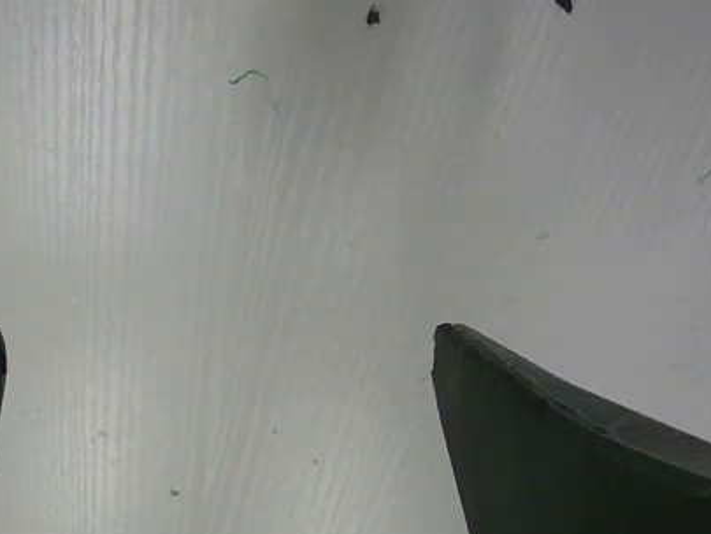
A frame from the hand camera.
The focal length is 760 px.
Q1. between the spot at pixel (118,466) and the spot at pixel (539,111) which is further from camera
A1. spot at pixel (118,466)

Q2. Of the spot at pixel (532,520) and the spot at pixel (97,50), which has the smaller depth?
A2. spot at pixel (532,520)

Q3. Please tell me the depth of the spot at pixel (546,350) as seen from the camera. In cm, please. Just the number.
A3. 26.5

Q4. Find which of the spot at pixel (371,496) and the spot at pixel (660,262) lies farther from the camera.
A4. spot at pixel (371,496)

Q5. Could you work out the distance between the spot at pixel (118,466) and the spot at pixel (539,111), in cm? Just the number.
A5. 21.0

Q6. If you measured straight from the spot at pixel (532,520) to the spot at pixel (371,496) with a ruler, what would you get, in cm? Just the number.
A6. 20.4

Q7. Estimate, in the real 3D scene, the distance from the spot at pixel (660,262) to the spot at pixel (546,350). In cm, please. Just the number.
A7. 4.4

